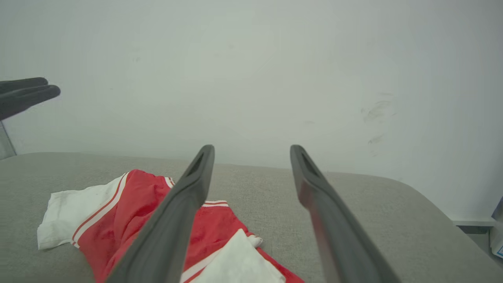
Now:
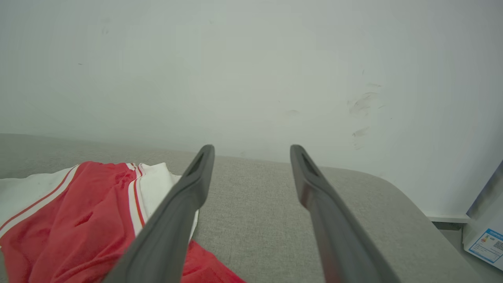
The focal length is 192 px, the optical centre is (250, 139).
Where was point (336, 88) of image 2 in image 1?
[350, 99]
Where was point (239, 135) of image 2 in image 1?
[259, 147]
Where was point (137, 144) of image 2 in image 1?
[166, 158]
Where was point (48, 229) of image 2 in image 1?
[113, 232]
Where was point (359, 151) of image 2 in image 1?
[376, 157]
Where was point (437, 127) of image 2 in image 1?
[452, 130]
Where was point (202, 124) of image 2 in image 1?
[226, 138]
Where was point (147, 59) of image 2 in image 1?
[176, 82]
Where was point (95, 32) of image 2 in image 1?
[131, 60]
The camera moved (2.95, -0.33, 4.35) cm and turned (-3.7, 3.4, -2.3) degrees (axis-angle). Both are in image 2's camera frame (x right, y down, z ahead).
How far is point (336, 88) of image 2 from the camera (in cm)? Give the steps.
In image 1: (350, 99)
Lens distortion: small
Corrected for the turn = (350, 99) rotated by (3.7, -3.4, 2.3) degrees = (339, 91)
Shift in x = 339 − 336 = 3 px, too small to triangulate
Depth ≈ 53.5 cm
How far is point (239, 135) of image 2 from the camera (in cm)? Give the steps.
In image 1: (259, 147)
Lens distortion: small
Corrected for the turn = (259, 147) rotated by (3.7, -3.4, 2.3) degrees = (248, 135)
Shift in x = 248 − 239 = 9 px, too small to triangulate
Depth ≈ 61.3 cm
